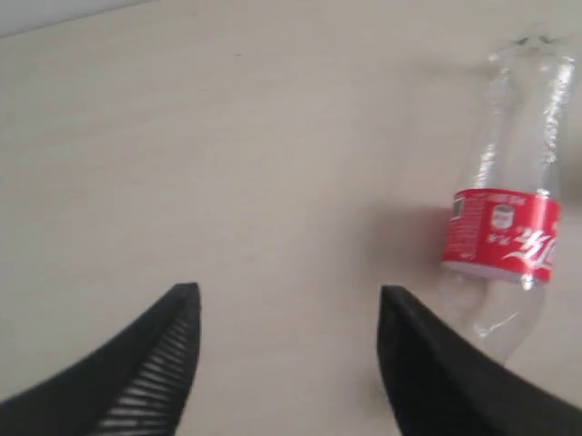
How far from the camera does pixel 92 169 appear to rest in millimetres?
354

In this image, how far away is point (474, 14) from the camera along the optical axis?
0.357m

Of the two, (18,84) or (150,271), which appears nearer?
(150,271)

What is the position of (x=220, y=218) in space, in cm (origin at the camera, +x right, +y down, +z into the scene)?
(-5.2, 1.6, 33.6)

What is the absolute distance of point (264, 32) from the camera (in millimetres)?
369

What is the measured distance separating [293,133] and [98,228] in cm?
16.5

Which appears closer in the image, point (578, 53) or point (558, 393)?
point (558, 393)

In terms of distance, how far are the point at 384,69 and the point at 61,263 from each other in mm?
288

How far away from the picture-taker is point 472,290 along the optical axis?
1.018ft

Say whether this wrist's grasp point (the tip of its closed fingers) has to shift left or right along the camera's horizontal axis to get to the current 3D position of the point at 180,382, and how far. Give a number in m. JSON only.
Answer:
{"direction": "left", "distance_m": 0.028}

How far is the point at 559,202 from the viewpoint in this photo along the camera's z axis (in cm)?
31.9

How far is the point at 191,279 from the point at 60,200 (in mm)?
122

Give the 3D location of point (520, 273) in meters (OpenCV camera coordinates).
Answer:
(0.129, 0.043, 0.252)

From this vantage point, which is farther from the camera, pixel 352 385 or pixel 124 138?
pixel 124 138

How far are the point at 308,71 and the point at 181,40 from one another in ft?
0.361

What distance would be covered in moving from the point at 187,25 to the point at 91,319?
244 millimetres

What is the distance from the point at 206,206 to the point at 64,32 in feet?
0.658

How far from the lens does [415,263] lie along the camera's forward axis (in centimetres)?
31.8

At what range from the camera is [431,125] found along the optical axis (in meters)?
0.339

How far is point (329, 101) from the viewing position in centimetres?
35.1

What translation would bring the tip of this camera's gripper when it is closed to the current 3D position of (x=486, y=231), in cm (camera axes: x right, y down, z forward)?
(11.3, -1.2, 14.3)

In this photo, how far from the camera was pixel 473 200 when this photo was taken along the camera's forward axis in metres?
0.273

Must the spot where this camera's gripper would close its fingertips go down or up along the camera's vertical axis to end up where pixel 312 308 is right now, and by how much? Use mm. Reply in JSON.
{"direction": "down", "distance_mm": 46}

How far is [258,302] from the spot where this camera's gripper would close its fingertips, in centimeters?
20.6

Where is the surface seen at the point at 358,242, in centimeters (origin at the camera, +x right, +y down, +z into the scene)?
(5.0, 3.2, 32.4)
